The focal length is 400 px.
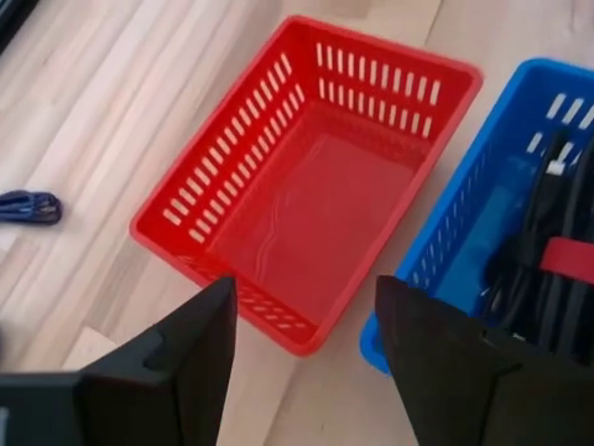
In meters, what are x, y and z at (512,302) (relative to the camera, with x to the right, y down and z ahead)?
(0.091, 0.034, 0.173)

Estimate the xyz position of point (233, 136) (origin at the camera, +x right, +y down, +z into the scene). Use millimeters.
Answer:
(-36, -49, 226)

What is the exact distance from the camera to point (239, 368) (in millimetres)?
215

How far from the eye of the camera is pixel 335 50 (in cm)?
22.4

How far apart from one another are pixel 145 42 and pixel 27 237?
18.5cm

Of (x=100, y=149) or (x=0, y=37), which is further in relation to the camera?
(x=0, y=37)

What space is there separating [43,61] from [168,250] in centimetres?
28.5

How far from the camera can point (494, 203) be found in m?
0.219

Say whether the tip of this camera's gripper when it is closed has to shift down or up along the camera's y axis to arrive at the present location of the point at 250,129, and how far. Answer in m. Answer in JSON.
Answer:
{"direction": "up", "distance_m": 0.075}

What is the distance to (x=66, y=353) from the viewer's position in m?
0.239

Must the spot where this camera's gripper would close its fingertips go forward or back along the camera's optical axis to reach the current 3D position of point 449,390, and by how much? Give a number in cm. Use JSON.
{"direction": "back", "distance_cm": 3.7}

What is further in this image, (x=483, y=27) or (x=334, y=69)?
(x=483, y=27)

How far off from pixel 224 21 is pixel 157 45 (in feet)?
0.197

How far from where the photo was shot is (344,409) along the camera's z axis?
19.8 centimetres

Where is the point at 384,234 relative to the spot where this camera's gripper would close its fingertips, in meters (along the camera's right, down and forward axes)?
(0.032, -0.015, 0.056)

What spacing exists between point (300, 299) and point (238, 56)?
194 mm

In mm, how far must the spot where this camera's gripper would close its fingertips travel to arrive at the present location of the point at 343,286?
112

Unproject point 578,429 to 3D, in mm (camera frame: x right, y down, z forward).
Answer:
(32, 24, 47)

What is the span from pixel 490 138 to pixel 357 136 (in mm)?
90

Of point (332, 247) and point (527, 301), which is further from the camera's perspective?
point (332, 247)

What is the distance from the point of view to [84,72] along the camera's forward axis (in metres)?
0.336

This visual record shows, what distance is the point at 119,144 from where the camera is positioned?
29.6cm

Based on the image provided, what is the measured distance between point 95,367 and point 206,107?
25.9cm

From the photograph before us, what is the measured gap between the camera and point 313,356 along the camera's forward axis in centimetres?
21.0

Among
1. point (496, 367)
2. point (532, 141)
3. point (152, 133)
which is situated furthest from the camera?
point (152, 133)

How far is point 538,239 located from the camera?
0.177m

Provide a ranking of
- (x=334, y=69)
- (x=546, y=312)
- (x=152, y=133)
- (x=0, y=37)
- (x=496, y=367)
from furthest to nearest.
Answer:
1. (x=0, y=37)
2. (x=152, y=133)
3. (x=334, y=69)
4. (x=546, y=312)
5. (x=496, y=367)
